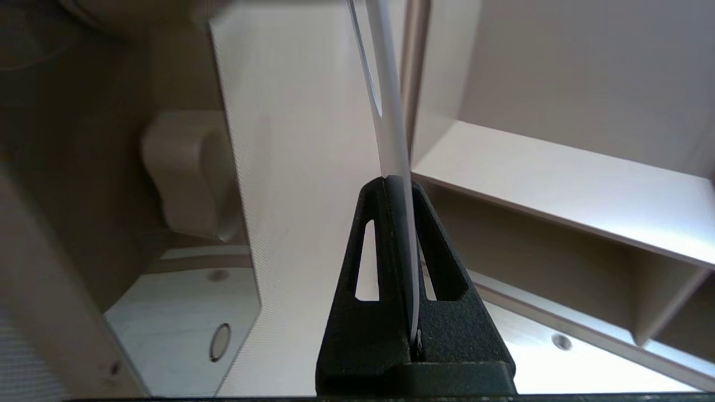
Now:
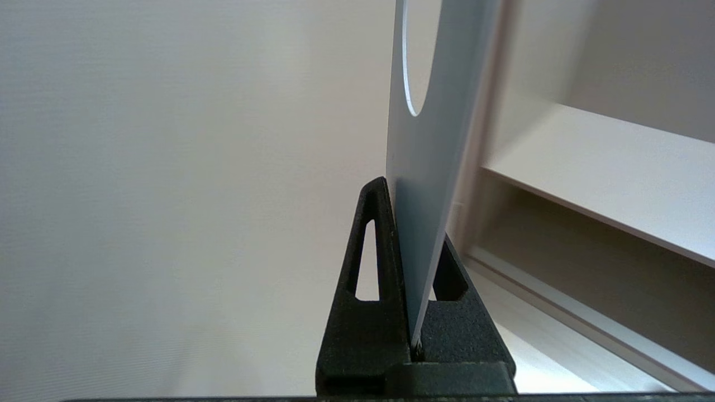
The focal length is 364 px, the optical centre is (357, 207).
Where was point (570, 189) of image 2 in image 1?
[477, 184]
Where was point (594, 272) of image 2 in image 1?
[499, 255]
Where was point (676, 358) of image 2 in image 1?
[565, 309]
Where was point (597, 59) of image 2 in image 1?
[482, 84]
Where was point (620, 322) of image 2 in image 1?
[524, 290]
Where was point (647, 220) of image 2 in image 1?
[534, 202]
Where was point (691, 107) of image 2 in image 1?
[548, 119]
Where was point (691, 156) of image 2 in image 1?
[553, 155]
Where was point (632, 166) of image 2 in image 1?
[517, 164]
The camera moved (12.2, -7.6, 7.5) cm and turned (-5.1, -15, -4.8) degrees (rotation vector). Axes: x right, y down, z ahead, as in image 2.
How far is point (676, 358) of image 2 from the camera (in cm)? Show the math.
Match in image 1: (565, 309)
Lens distortion: small
With the camera's turn undone = (565, 309) rotated by (5.1, 15, 4.8) degrees = (698, 317)
Shift in y = 317 - 358 = -41 px
Pixels from centre = 317 - 207 = 110 px
Depth = (focal length * move down - pixels from centre * move ahead) / shift = (364 * (-7.6) - 110 * 7.5) / (-41) = (-2766.4 - 825) / (-41) = -3591.4 / (-41) = 87.6 cm
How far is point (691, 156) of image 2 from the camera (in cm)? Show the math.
Match in image 1: (553, 155)
Lens distortion: small
With the camera's turn undone = (553, 155) rotated by (5.1, 15, 4.8) degrees = (712, 132)
Shift in y = 132 - 156 = -24 px
Pixels from centre = 132 - 207 = -75 px
Depth = (focal length * move down - pixels from centre * move ahead) / shift = (364 * (-7.6) - (-75) * 7.5) / (-24) = (-2766.4 - (-562.5)) / (-24) = -2203.9 / (-24) = 91.8 cm
